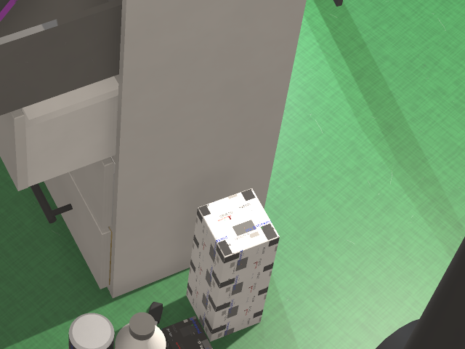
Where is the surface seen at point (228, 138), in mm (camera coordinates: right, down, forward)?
(-5, -42, 1692)

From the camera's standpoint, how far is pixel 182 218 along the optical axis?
5.887 feet

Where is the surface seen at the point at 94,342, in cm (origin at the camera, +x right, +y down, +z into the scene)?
(-16.0, 19.4, 168.9)

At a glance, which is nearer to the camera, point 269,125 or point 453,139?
point 269,125

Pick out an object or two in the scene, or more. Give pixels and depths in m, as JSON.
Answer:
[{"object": "box", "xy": [231, 263], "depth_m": 1.699}]

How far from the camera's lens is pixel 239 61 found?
1572 mm

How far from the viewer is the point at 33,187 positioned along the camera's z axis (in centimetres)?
186.1

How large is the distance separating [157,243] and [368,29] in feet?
1.802

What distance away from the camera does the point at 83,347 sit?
168.4cm

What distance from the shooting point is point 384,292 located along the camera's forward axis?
1.917 meters

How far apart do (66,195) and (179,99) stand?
0.342 metres

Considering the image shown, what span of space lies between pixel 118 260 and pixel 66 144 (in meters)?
0.275

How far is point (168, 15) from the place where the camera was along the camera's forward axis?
1.443m

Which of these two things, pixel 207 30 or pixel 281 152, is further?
pixel 281 152

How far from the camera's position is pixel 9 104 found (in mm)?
1460

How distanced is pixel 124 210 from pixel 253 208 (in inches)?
5.96

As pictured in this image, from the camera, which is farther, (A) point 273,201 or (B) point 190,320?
(A) point 273,201

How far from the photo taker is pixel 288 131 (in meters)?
2.049
